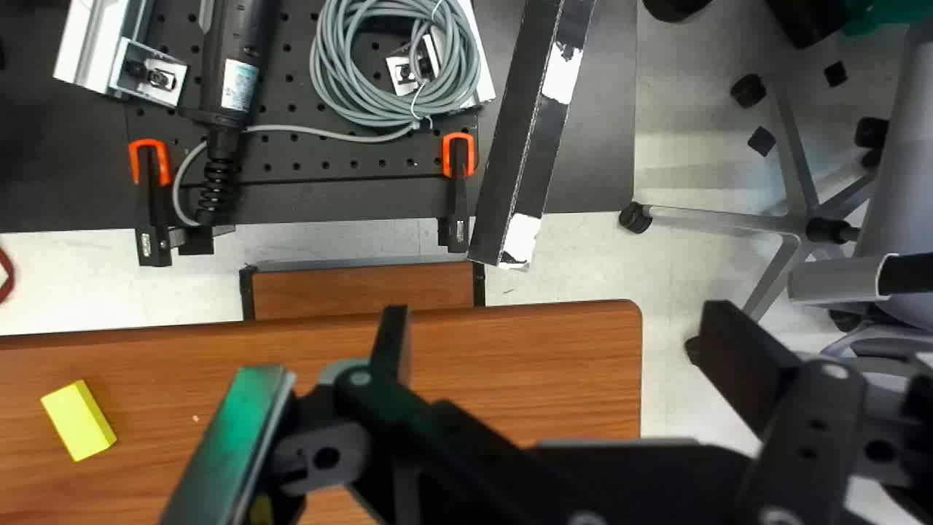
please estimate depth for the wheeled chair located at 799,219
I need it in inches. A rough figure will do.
around 48 in
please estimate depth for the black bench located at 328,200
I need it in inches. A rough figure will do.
around 19 in
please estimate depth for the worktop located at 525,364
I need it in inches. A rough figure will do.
around 20 in
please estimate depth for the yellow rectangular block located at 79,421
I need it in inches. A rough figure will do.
around 17 in
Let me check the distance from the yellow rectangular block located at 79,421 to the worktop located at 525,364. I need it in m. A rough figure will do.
around 0.38 m
